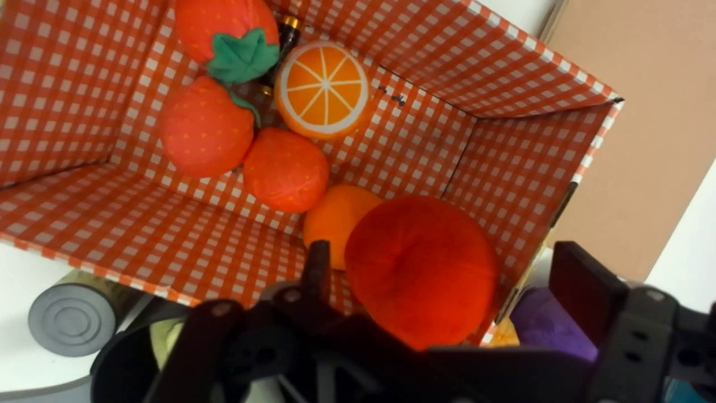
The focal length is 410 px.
Tell me if the orange slice would slide into a 11 cm opening without touching the sides. Format: JSON
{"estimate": true}

Of the two, the red-checked rectangular basket and the orange slice, which is closest to the camera? Format: JSON
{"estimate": "orange slice"}

